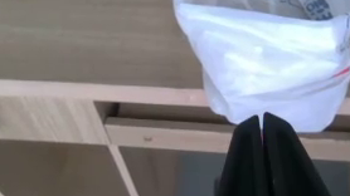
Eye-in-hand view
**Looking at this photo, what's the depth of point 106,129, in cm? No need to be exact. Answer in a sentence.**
The estimated depth of point 106,129 from the camera is 54 centimetres.

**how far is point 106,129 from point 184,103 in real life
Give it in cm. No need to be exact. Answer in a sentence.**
As the crow flies, point 184,103 to point 106,129 is 14 centimetres.

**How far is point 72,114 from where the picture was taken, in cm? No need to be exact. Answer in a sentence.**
From the lens, point 72,114 is about 52 centimetres away.

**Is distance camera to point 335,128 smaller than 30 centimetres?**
No.

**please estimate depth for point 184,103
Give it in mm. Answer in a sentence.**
In this image, the depth of point 184,103 is roughly 453 millimetres.

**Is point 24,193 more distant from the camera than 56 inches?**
No.

